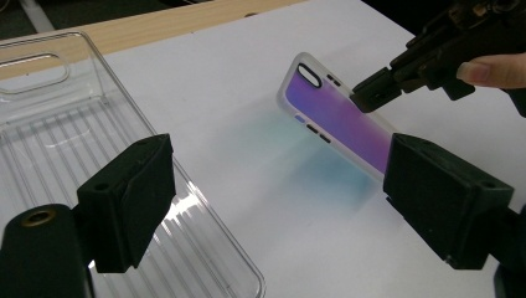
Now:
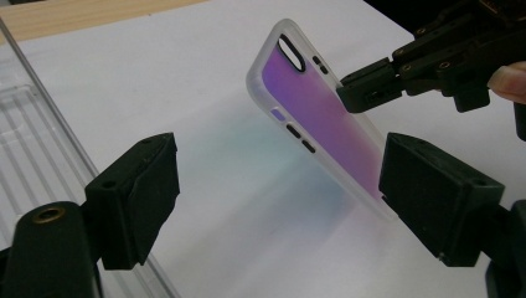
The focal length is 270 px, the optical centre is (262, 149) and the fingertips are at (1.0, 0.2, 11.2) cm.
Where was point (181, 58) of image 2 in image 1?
[220, 71]
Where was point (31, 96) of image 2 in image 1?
[102, 105]
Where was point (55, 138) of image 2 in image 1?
[111, 141]
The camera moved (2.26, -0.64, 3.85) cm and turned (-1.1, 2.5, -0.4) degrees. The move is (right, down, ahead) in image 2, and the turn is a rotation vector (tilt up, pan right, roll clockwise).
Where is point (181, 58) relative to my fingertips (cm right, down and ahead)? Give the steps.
Match in image 1: (220, 71)
Lens distortion: small
Corrected for the turn = (220, 71) rotated by (1.1, -2.5, 0.4) degrees = (208, 64)
Parallax in x = 208 - 181 = 27 px
Pixels from centre = 208 - 262 = -54 px
Depth = (focal length * move right - pixels from centre * move ahead) / parallax = (270 * 2.26 - (-54) * 3.85) / 27 = (610.2 - (-207.9)) / 27 = 818.1 / 27 = 30.3 cm
Right of the camera = (x - centre x) * depth / focal length = (181 - 262) * 30.3 / 270 = -9.1 cm
Down from the camera = (y - centre y) * depth / focal length = (58 - 149) * 30.3 / 270 = -10.2 cm
Offset = (right, down, depth) - fingertips = (-9.1, -10.2, 30.3) - (1.0, 0.2, 11.2) = (-10.1, -10.4, 19.1) cm
Between the fingers? no
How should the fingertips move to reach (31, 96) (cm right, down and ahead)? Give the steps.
Match in image 1: (102, 105)
Lens distortion: small
Corrected for the turn = (102, 105) rotated by (1.1, -2.5, 0.4) degrees = (85, 97)
Parallax in x = 85 - 31 = 54 px
Pixels from centre = 85 - 262 = -177 px
Depth = (focal length * move right - pixels from centre * move ahead) / parallax = (270 * 2.26 - (-177) * 3.85) / 54 = (610.2 - (-681.45)) / 54 = 1291.65 / 54 = 23.9 cm
Right of the camera: about -20.7 cm
Down from the camera: about -4.7 cm
Offset = (right, down, depth) - fingertips = (-20.7, -4.7, 23.9) - (1.0, 0.2, 11.2) = (-21.7, -4.9, 12.7) cm
Between the fingers? no
